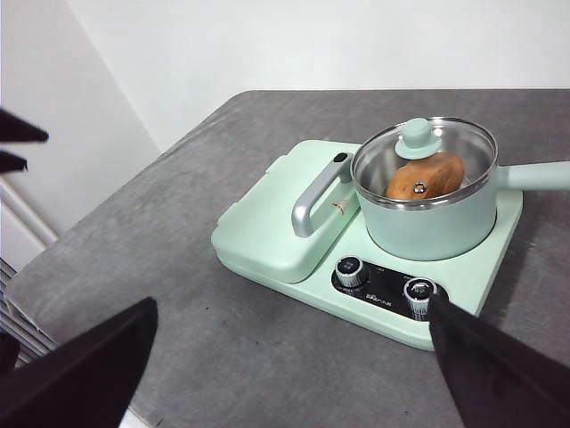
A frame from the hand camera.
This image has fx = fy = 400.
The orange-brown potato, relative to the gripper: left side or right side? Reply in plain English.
The lateral correction needed for the orange-brown potato is to the right.
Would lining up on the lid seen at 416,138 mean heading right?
yes
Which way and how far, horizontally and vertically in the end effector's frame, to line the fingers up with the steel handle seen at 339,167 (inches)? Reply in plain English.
The alignment correction needed for the steel handle seen at 339,167 in the tool frame is 2.4 inches to the right and 2.4 inches down.
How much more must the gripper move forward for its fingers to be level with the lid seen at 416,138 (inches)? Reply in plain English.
Looking down the gripper's axis, the fingertips are behind the lid seen at 416,138 by 12.5 inches.
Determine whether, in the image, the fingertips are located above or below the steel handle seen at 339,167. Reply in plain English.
The fingertips appear below the steel handle seen at 339,167 in the image.
